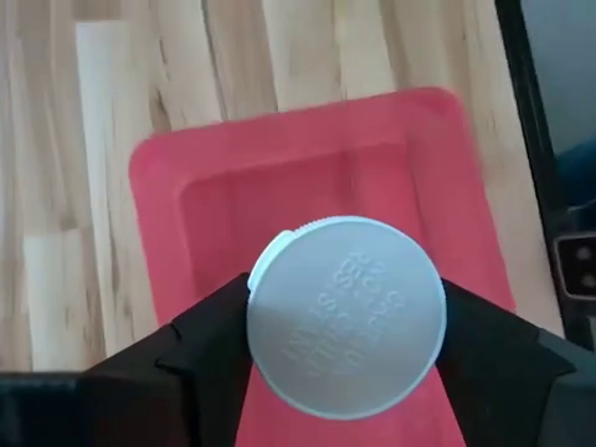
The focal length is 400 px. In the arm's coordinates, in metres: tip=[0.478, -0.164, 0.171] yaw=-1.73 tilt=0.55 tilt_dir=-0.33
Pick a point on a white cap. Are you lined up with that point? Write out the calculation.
White cap: pixel (348, 306)
Going straight down, the gripper lands at: (348, 297)
Error right in the picture ≈ -0.004 m
Error up in the picture ≈ -0.003 m
Picture right, in the arm's axes = (cos(yaw), sin(yaw)) = (cos(-1.73), sin(-1.73)) = (-0.159, -0.987)
Picture up, in the arm's axes = (-sin(yaw), cos(yaw)) = (0.987, -0.159)
Move = error right · picture right + error up · picture up = -0.004 · (-0.159, -0.987) + (-0.003) · (0.987, -0.159) = (-0.002, 0.004) m
Goal = tip + move = (0.478, -0.164) + (-0.002, 0.004) = (0.476, -0.160) m
Length of the move = √((-0.002)² + 0.004²) = 0.004 m
Lined up (within 0.02 m)? 0.004 < 0.02, so yes
